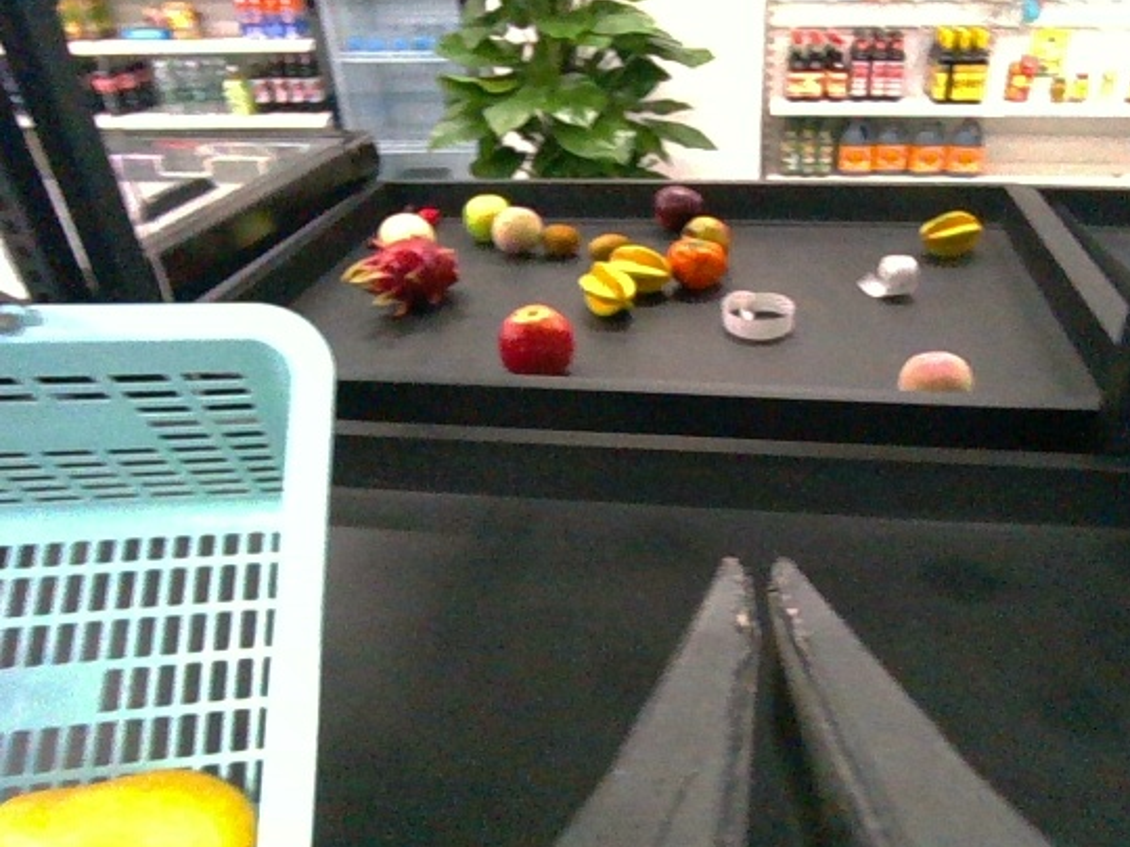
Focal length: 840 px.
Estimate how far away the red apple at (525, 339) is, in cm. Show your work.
True size ≈ 9.2 cm
Edges: (499, 339), (574, 339)
Size in the image = 574 − 499 = 75 px
Distance = focal length × true size ÷ size in the image = 840 × 9.2 ÷ 75 = 103.0 cm
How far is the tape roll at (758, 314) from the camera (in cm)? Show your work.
True size ≈ 10.0 cm
Edges: (720, 317), (794, 317)
Size in the image = 794 − 720 = 74 px
Distance = focal length × true size ÷ size in the image = 840 × 10.0 ÷ 74 = 113.5 cm
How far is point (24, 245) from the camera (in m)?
0.796
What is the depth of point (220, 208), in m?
1.209
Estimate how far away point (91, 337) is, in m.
0.354
